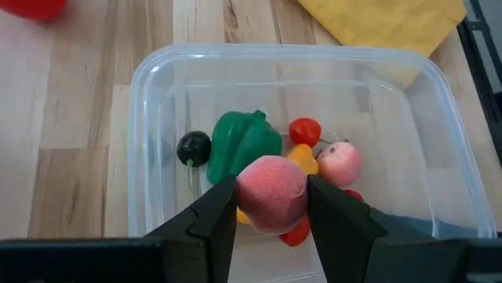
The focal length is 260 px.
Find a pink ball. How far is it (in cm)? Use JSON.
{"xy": [339, 158], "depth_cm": 18.4}
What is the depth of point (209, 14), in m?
0.227
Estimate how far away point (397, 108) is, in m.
0.243
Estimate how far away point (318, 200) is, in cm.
8.8
